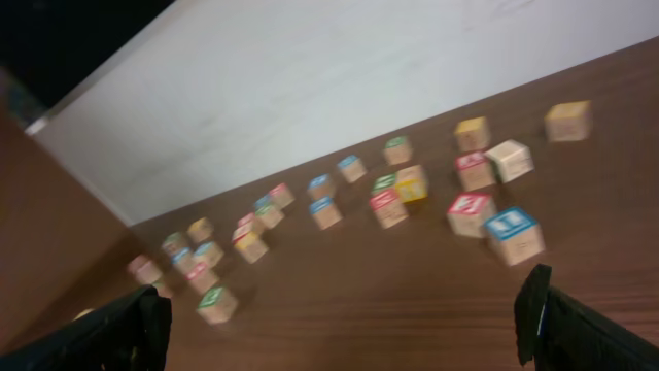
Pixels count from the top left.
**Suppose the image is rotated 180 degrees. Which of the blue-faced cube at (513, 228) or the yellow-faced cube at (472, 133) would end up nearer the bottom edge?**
the yellow-faced cube

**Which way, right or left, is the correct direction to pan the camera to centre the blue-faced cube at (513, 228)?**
right

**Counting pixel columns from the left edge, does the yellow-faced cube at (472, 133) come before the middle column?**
no

